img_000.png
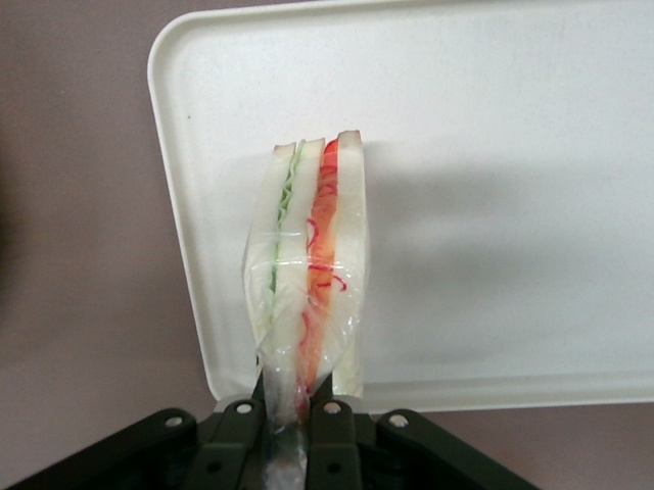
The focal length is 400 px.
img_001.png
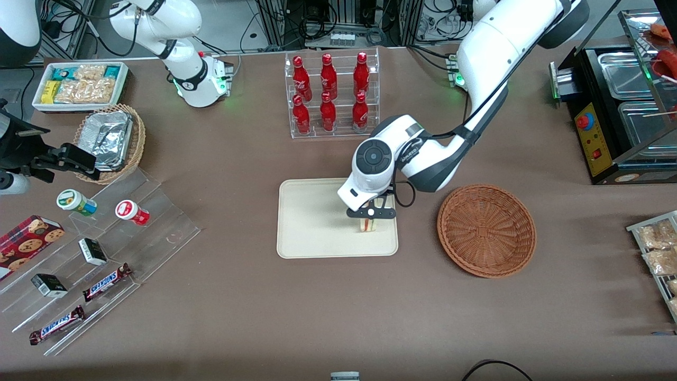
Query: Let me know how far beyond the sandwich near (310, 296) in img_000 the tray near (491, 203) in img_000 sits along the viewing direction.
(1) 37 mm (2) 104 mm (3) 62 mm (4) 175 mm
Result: 2
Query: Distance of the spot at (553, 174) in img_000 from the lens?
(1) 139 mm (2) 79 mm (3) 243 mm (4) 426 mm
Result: 3
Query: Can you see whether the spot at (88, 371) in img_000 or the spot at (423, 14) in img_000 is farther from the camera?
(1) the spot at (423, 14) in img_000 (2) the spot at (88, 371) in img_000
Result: 2
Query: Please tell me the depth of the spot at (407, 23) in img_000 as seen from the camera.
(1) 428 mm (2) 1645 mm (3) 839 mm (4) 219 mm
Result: 4
